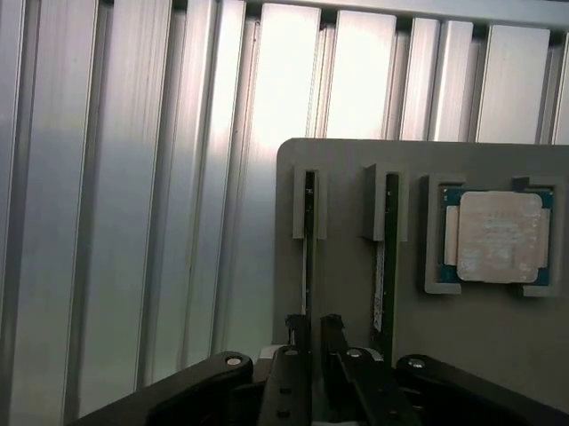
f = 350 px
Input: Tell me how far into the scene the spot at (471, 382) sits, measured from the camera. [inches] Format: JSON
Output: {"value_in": 3.5}
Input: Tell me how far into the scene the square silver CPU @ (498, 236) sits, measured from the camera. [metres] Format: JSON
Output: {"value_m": 0.163}
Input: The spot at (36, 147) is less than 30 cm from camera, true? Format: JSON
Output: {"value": true}
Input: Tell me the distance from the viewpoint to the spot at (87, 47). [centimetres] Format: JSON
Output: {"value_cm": 18.5}
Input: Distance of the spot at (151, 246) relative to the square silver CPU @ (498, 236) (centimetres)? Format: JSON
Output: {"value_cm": 17.3}
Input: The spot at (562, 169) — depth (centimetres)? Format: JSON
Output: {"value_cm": 17.4}
